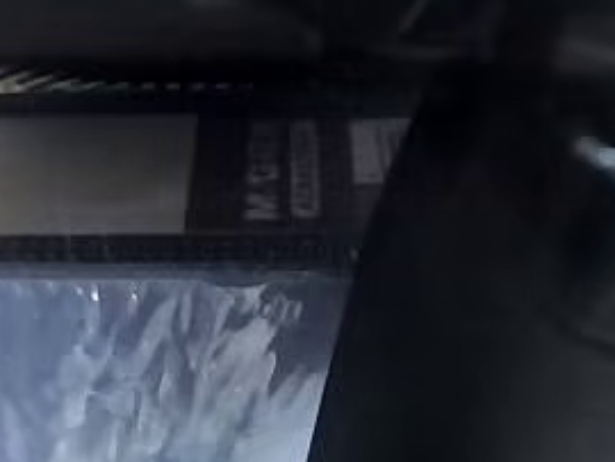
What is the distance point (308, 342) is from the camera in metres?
0.085

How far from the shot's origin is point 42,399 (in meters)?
0.093

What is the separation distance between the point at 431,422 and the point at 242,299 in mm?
30

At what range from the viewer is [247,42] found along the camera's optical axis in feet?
0.284

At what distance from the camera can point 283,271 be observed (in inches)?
3.04

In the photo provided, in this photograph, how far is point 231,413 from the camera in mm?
97

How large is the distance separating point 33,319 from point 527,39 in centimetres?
6.2

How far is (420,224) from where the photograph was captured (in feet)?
0.192

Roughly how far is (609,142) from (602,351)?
14 millimetres

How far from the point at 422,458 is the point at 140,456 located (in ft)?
0.205

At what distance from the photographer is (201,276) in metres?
0.077

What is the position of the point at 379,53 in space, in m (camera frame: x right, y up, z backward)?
(0.007, 0.018, -0.073)

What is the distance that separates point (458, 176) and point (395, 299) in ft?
0.041

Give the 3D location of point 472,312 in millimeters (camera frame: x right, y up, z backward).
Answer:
(13, -6, -53)

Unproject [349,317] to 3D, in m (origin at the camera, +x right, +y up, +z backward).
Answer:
(0.004, -0.009, -0.068)

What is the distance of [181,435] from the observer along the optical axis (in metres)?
0.101

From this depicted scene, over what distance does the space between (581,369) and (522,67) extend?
23mm

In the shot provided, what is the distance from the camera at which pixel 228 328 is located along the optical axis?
0.083 m
